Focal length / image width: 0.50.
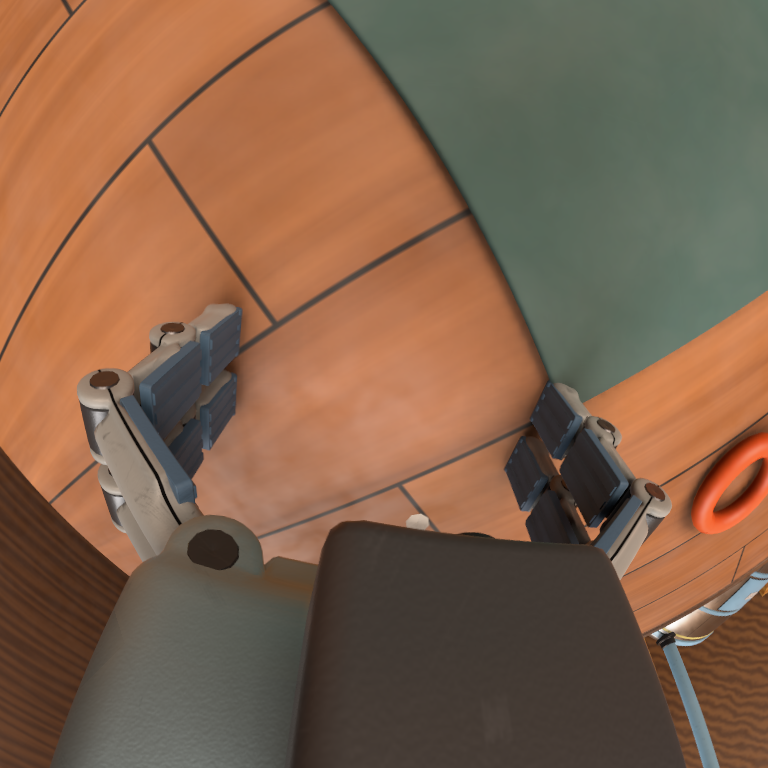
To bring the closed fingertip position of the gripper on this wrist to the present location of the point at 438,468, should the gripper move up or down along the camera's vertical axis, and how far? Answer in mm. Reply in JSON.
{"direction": "down", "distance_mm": 33}

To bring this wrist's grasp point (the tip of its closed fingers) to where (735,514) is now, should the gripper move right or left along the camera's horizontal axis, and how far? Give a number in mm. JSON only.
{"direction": "right", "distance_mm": 245}

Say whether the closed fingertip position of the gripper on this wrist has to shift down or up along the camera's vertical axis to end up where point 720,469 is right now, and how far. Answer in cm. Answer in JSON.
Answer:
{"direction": "down", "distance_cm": 4.5}

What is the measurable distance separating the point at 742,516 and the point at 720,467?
0.072 m

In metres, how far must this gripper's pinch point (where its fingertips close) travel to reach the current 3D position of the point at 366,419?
0.015

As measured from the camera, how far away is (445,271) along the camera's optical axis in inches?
5.00

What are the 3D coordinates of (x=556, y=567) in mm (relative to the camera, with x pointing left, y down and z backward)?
(-17, 18, -31)

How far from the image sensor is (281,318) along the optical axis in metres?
0.137

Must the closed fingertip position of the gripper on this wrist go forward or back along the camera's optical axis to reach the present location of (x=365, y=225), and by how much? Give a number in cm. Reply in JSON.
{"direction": "back", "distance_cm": 3.0}

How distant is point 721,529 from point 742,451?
0.230ft

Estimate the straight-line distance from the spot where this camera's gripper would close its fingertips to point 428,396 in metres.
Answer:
0.016

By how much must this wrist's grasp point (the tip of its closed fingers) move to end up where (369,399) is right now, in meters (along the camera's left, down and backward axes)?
(0.007, 0.001, -0.002)

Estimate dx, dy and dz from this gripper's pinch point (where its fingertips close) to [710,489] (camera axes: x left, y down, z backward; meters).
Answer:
(-0.193, 0.058, -0.015)

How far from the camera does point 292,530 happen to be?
0.193m

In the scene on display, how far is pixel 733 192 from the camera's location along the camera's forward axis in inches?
3.80

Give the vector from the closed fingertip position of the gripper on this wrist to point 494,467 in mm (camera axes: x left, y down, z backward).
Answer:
(-49, 33, -18)

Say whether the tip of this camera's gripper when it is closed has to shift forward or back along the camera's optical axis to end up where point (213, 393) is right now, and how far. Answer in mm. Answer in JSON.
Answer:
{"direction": "back", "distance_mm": 21}

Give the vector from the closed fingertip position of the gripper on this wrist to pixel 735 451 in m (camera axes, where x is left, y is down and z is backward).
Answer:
(-0.206, 0.035, -0.007)

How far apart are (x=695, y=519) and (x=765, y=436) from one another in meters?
0.070

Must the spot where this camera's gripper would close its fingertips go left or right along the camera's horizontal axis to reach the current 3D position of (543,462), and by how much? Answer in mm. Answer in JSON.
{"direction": "right", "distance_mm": 62}
